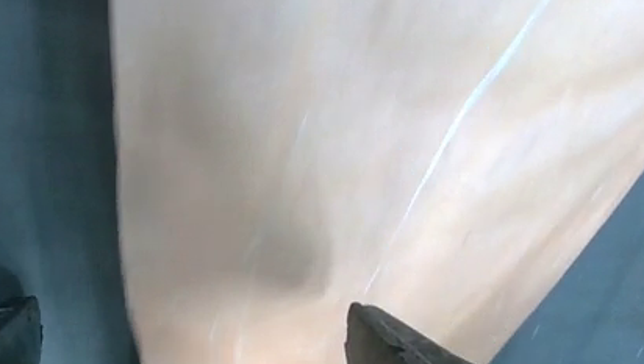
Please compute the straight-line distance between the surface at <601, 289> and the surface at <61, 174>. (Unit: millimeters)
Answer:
Approx. 303 mm.
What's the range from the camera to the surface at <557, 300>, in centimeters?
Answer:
Approx. 33.4 cm.
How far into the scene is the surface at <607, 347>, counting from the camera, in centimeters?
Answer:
Approx. 41.3 cm.
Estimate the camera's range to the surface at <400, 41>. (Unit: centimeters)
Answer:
Approx. 17.8 cm.
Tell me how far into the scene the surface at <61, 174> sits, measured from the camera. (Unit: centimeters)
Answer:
Approx. 13.5 cm.
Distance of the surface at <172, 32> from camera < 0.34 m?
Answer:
Yes.
